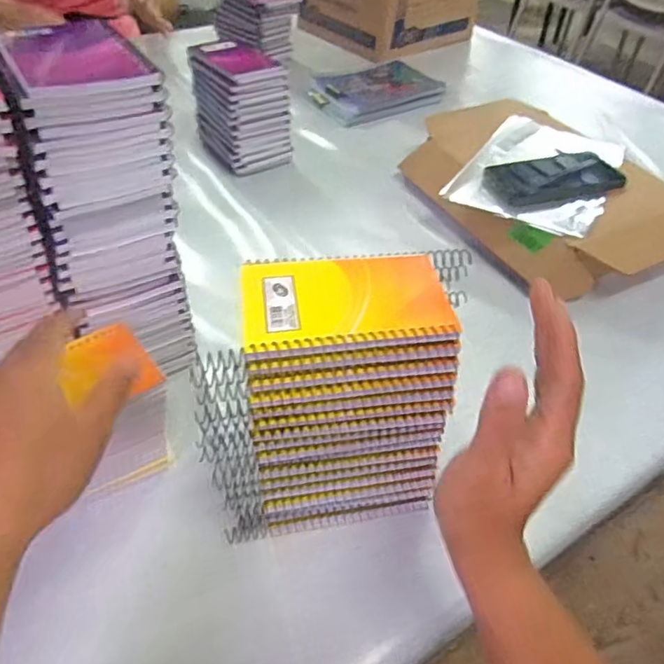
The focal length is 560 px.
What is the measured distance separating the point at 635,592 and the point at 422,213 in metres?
0.788

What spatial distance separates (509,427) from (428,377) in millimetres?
87

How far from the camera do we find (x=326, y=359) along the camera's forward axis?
13.23 inches

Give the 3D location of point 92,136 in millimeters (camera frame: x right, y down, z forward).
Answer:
(-159, -130, 371)

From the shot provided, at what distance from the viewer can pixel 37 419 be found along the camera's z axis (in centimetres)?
29.6

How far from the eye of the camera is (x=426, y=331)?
13.20 inches

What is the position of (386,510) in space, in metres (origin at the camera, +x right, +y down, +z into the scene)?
(0.043, 0.137, 0.438)

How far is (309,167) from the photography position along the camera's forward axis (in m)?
0.831

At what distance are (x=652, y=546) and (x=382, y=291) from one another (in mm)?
973

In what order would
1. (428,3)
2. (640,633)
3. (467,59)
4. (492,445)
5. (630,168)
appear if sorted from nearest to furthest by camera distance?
(492,445)
(630,168)
(640,633)
(428,3)
(467,59)

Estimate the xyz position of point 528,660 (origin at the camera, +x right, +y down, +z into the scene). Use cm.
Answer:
(10.0, 16.6, 28.9)

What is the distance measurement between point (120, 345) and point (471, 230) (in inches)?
17.22

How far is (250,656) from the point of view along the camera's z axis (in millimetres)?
385

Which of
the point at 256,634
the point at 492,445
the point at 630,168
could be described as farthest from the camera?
the point at 630,168

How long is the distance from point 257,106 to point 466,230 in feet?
1.095

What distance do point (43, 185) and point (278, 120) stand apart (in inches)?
18.95

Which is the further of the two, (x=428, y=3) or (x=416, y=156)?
(x=428, y=3)

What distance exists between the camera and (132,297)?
0.471m

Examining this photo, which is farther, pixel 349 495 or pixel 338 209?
pixel 338 209

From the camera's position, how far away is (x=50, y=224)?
391 millimetres

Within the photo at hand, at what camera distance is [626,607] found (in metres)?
0.994

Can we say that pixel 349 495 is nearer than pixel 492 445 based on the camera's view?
No

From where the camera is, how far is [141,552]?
42.0 centimetres
